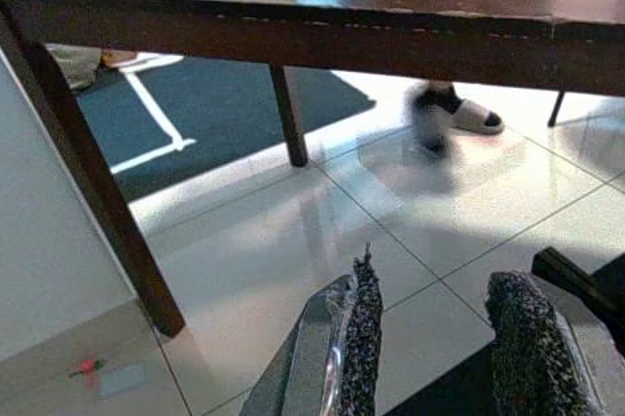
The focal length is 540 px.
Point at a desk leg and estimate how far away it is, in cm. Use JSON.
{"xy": [36, 71], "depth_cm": 71.7}
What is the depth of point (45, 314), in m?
0.931
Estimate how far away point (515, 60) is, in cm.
46.2
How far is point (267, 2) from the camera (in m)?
0.506
